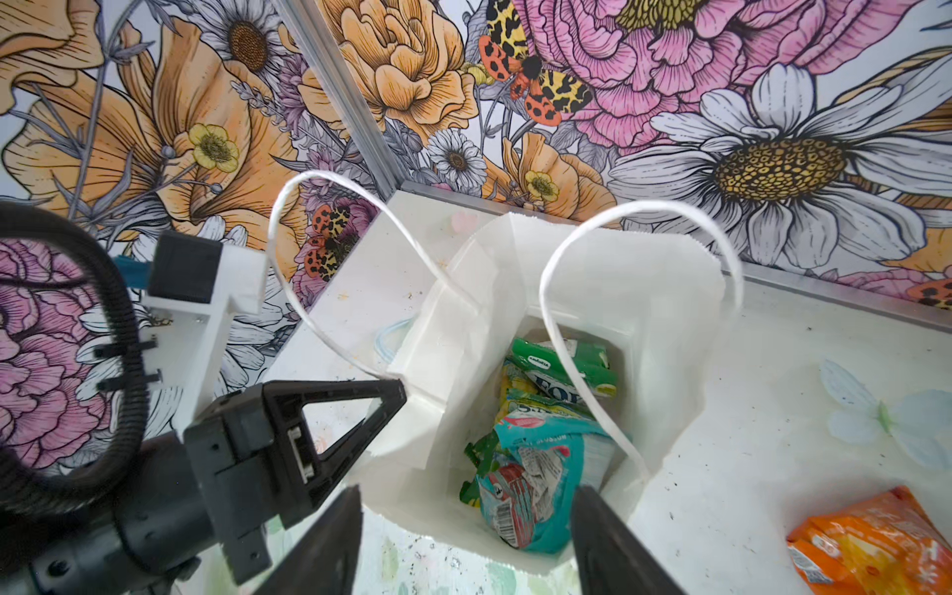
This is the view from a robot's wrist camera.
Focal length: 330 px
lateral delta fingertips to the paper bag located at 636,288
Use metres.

right: 0.137 metres

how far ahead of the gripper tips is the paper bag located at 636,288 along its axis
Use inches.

about 7.1 inches

